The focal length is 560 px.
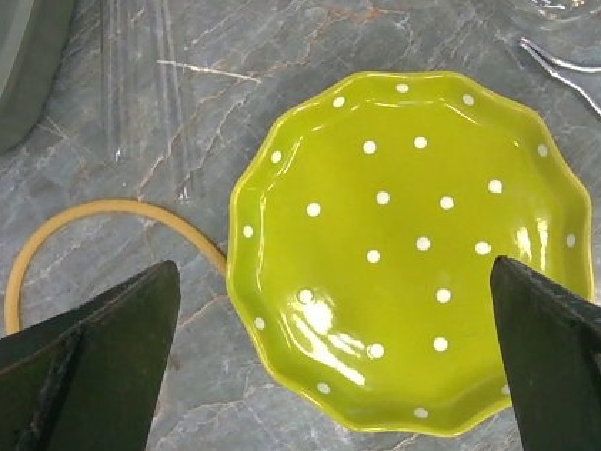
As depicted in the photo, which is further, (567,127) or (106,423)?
(567,127)

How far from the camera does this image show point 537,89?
1.013ft

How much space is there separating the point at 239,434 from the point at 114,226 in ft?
0.47

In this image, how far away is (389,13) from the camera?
0.33 meters

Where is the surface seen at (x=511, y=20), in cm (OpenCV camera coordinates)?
(12.4, -12.0, 31.4)

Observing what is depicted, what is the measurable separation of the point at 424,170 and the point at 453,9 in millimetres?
101

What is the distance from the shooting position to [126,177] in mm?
351

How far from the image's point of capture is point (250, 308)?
0.31 m

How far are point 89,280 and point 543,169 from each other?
0.893 feet

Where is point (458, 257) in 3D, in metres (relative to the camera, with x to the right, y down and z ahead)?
(0.087, 0.017, 0.301)

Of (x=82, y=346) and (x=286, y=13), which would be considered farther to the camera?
(x=286, y=13)

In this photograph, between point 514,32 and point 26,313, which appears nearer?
point 514,32

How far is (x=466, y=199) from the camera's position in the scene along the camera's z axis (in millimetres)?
303

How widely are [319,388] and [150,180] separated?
0.16 metres

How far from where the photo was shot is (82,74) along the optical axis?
0.36m

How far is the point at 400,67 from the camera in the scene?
32.4 centimetres

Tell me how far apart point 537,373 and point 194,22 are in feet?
1.01

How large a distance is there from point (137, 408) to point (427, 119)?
9.26 inches

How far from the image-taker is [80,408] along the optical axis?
9.7 cm

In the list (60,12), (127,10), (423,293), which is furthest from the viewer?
(127,10)

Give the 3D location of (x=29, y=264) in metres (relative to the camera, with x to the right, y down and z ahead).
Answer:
(-0.167, 0.024, 0.358)

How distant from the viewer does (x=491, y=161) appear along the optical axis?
30.1 centimetres

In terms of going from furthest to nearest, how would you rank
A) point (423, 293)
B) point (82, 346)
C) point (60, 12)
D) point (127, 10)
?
point (127, 10), point (60, 12), point (423, 293), point (82, 346)
